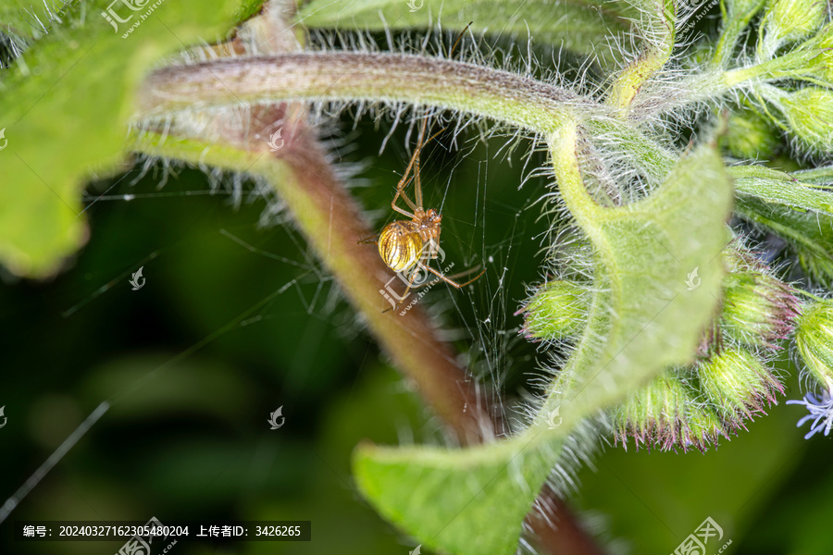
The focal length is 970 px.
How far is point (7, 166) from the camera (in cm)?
4.3
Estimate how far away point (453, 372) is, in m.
0.07
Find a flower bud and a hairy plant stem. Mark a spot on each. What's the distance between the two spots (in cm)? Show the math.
Flower bud: pixel (666, 416), depth: about 5.1 cm
Hairy plant stem: pixel (392, 85), depth: about 5.3 cm
Difference across the image: about 2.3 cm
Depth difference = 5.3 - 5.1 = 0.2 cm
Distance = sqrt(difference across the image^2 + depth difference^2) = sqrt(2.3^2 + 0.2^2) = 2.3 cm
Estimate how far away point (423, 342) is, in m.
0.07
